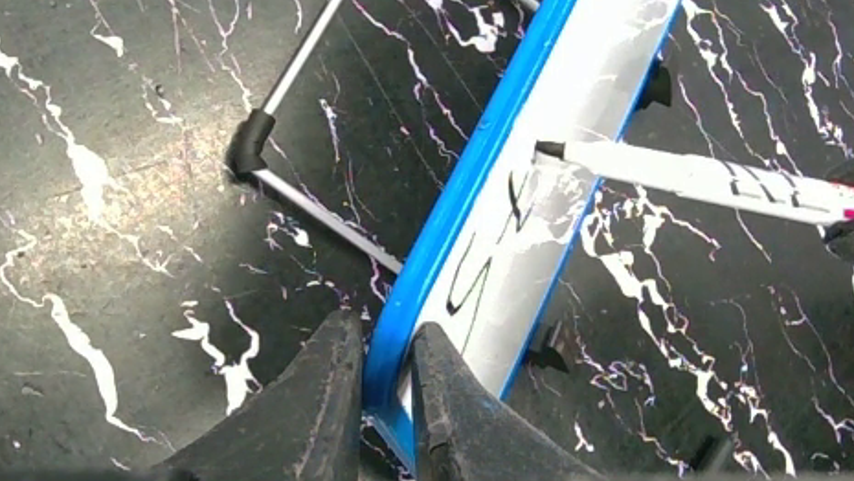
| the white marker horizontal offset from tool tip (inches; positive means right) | +3 |
